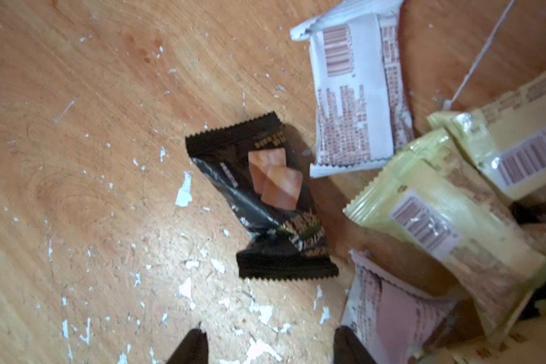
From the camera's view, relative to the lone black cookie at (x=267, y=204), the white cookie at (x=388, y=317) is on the right.
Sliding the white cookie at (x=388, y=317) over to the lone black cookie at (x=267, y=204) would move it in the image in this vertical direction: up.
